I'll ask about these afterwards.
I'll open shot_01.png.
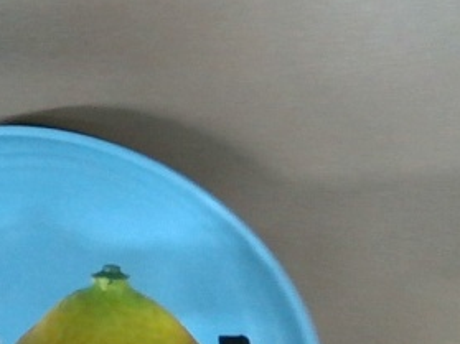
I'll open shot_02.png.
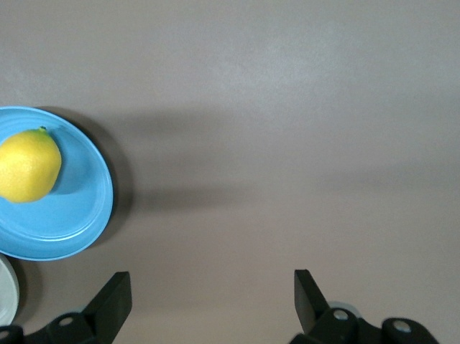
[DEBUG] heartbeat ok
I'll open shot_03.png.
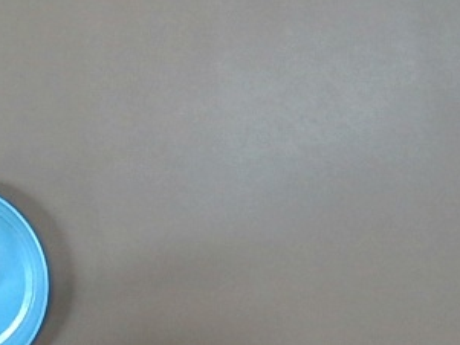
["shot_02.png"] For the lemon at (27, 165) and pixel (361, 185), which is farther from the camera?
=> pixel (361, 185)
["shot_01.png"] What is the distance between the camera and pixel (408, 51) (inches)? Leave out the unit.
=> 8.2
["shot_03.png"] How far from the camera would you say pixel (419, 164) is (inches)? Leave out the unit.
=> 23.1
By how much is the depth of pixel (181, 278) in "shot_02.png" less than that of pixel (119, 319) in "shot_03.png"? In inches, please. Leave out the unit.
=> 6.9
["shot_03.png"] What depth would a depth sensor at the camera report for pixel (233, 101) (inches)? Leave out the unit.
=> 23.0
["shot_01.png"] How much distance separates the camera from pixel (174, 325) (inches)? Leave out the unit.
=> 6.0
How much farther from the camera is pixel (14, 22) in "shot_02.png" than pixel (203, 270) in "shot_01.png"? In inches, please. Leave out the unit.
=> 3.5
